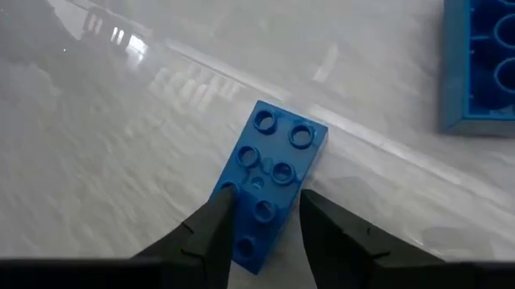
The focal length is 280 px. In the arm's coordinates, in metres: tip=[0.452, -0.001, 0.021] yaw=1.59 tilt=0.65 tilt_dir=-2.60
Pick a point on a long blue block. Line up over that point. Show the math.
Long blue block: pixel (279, 144)
Where the gripper would land: (268, 202)
Error right in the image ≈ 0.005 m
Error up in the image ≈ 0.023 m
Image right, in the arm's axes = (cos(yaw), sin(yaw)) = (cos(1.59), sin(1.59)) = (-0.019, 1.000)
Image up, in the arm's axes = (-sin(yaw), cos(yaw)) = (-1.000, -0.019)
Move = error right · image right + error up · image up = 0.005 · (-0.019, 1.000) + 0.023 · (-1.000, -0.019) = (-0.023, 0.005) m
New position = tip + move = (0.452, -0.001) + (-0.023, 0.005) = (0.429, 0.004) m
Distance to move = √((-0.023)² + 0.005²) = 0.024 m
Lined up before the move (within 0.02 m)? 0.024 ≥ 0.02, so no
